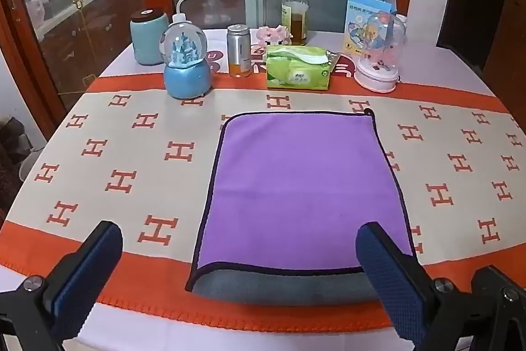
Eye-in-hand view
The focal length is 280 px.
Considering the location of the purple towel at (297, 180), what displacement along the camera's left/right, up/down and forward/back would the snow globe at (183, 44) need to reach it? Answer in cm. right 19.3; down 24.8; back 11.4
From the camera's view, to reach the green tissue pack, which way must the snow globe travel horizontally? right
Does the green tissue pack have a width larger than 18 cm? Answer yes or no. no
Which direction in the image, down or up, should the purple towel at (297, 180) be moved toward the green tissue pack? up
